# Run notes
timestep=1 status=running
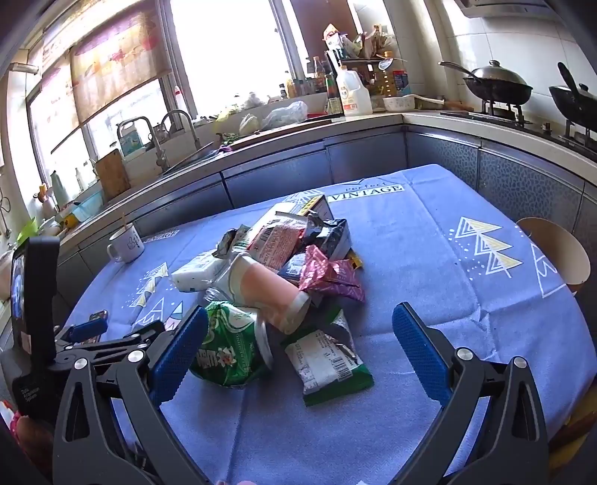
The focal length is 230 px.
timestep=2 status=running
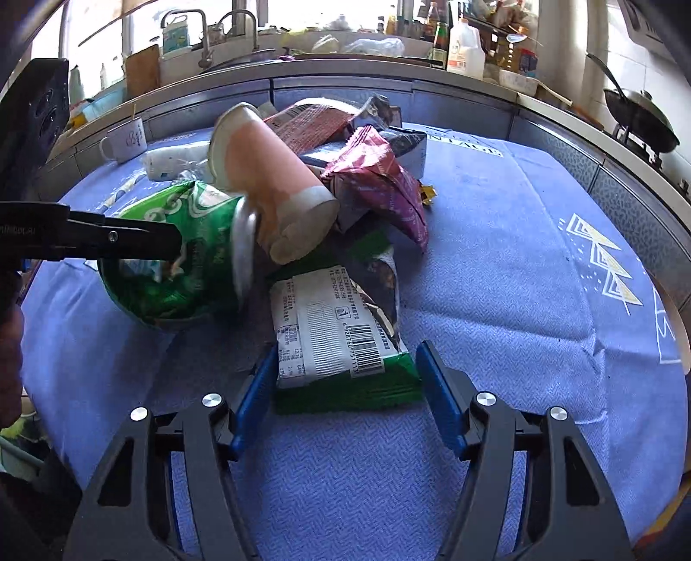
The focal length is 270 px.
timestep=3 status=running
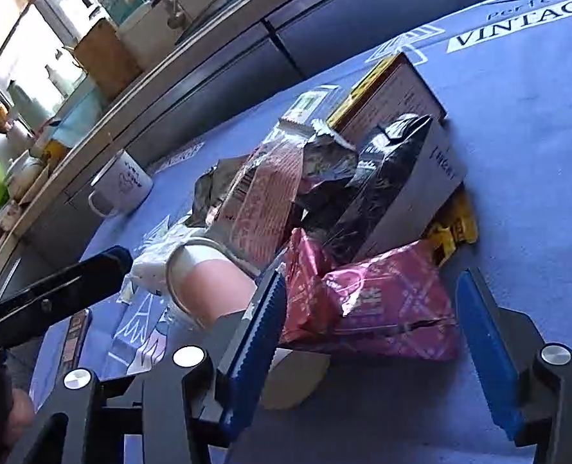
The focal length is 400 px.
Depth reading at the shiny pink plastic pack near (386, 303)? 15cm
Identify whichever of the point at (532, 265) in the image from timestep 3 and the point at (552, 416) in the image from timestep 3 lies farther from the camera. the point at (532, 265) in the image from timestep 3
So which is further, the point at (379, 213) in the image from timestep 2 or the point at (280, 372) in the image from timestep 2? the point at (379, 213) in the image from timestep 2
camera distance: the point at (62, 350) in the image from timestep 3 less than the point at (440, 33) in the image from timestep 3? no
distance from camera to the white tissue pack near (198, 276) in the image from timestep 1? 28cm
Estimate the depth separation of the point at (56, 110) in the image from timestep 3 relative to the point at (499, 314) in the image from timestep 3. 140cm
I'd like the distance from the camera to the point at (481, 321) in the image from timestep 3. 9cm
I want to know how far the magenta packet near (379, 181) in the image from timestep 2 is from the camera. 13cm
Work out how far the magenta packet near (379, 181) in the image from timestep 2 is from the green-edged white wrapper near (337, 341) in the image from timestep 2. 8cm
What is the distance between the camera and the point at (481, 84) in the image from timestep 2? 55cm
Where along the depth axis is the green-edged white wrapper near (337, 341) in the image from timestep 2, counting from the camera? 11cm
